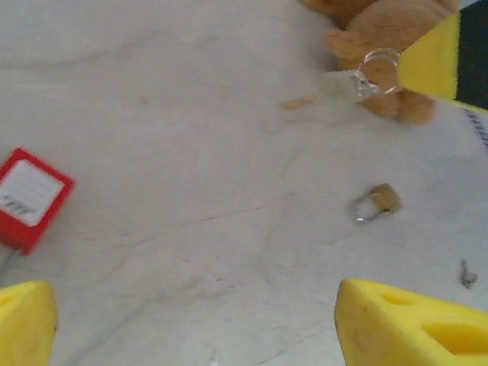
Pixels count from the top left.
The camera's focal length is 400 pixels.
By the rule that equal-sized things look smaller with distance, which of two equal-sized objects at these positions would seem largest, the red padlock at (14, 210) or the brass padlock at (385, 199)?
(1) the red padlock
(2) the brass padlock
(1) the red padlock
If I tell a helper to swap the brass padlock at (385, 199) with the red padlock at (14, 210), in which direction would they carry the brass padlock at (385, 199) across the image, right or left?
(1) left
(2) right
(1) left
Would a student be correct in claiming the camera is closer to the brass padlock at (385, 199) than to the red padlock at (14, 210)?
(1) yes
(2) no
(2) no
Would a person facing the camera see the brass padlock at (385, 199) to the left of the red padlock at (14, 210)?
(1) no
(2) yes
(2) yes
